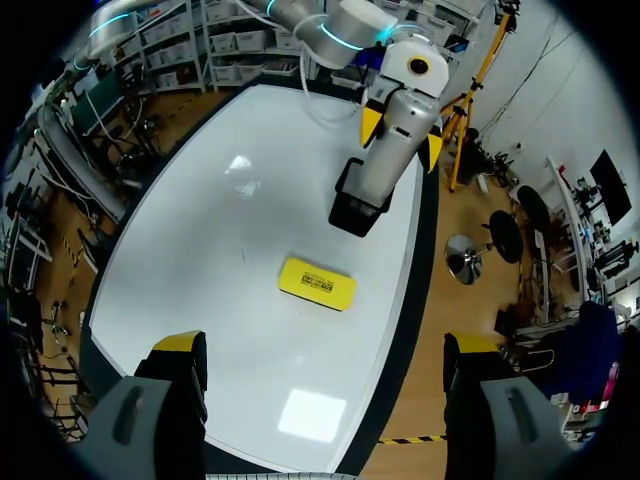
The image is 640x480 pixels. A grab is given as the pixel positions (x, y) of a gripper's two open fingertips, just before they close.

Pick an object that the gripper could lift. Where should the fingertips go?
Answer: [[308, 308], [323, 266]]

